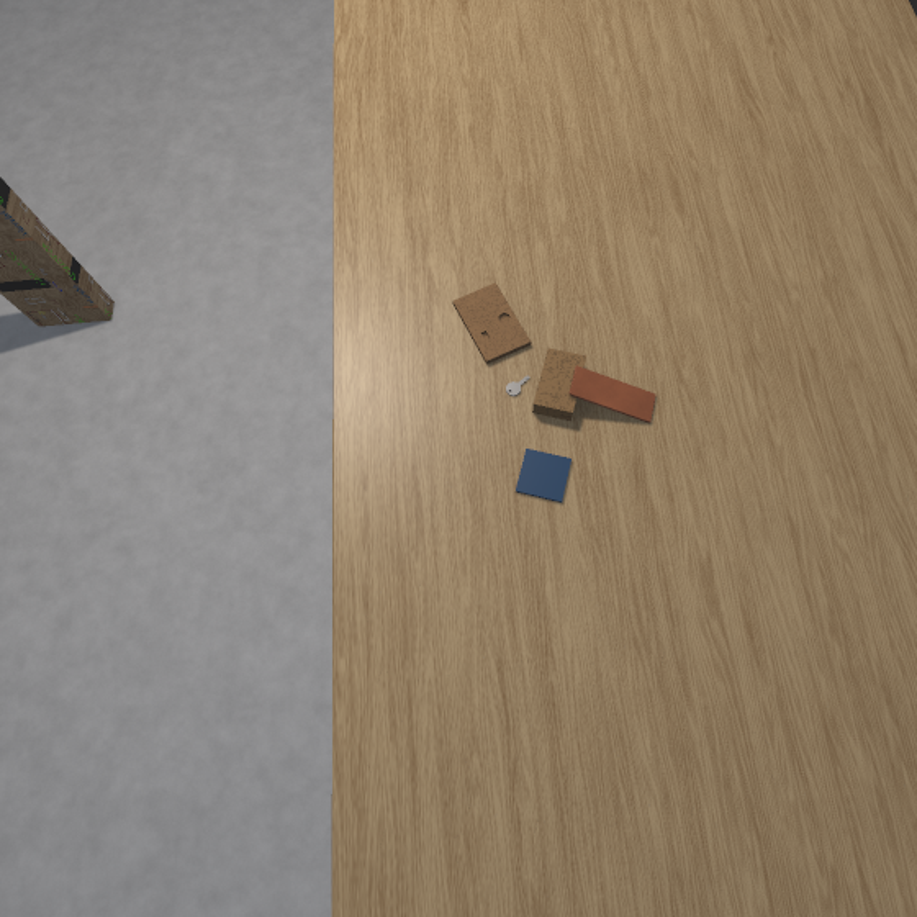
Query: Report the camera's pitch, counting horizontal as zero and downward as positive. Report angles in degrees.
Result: approximately 68 deg
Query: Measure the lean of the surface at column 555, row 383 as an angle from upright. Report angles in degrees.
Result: approximately 90 deg
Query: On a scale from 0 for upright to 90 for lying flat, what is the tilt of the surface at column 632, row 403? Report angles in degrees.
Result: approximately 75 deg
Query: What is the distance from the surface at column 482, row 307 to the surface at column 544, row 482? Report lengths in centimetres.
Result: approximately 27 centimetres
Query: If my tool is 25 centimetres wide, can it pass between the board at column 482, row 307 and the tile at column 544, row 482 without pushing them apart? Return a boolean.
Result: false
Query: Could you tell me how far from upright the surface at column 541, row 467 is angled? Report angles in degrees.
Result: approximately 90 deg
